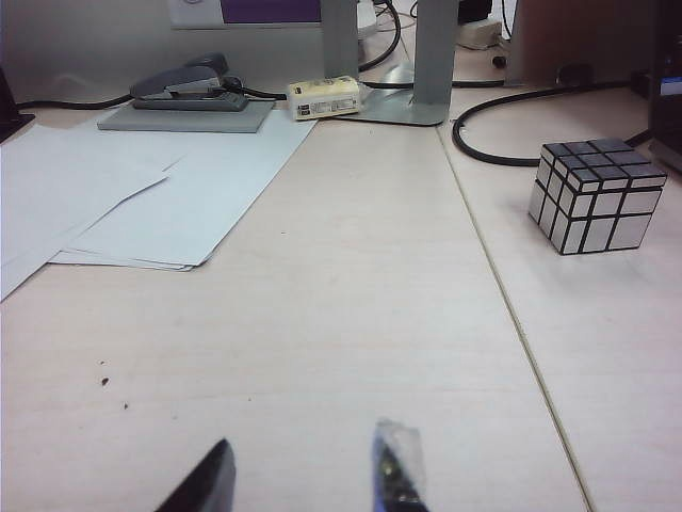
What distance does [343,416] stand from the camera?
23.7 centimetres

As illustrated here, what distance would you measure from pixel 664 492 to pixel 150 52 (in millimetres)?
629

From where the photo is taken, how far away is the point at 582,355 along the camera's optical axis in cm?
26.2

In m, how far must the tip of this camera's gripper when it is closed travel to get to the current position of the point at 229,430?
0.15

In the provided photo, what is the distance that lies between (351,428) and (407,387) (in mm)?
37

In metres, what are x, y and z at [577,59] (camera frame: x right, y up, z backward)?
(0.277, 0.236, -0.588)

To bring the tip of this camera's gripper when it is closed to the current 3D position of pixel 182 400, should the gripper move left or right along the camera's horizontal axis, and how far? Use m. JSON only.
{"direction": "left", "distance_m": 0.075}

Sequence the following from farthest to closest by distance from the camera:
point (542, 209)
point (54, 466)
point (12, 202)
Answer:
point (12, 202), point (542, 209), point (54, 466)

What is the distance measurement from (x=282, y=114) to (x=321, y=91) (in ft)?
0.20

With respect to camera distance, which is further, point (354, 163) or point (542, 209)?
point (354, 163)

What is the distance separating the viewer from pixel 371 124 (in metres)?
0.53

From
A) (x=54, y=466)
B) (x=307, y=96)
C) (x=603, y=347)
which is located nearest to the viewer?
(x=54, y=466)

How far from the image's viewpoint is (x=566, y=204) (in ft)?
1.04

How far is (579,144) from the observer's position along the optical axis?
34.0 cm

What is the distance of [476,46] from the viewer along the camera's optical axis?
746 mm

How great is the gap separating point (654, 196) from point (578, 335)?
11.2 centimetres

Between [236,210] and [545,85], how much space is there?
0.43 metres

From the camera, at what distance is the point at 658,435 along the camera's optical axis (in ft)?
0.73

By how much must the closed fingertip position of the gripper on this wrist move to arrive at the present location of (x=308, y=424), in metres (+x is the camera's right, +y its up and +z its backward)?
(-0.010, -0.045, -0.139)

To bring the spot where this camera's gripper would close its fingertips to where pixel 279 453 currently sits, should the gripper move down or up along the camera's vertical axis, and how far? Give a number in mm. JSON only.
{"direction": "down", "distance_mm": 54}

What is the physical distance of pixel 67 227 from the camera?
1.253 feet

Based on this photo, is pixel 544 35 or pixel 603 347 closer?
pixel 603 347

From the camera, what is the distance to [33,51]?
1.925 ft

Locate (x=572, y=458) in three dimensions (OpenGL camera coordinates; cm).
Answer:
(10.0, -9.1, -21.7)

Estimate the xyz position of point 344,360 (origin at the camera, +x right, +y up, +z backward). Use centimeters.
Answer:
(-0.1, -5.8, -26.6)

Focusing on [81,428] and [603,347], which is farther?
[603,347]

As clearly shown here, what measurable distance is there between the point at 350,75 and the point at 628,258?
0.38 metres
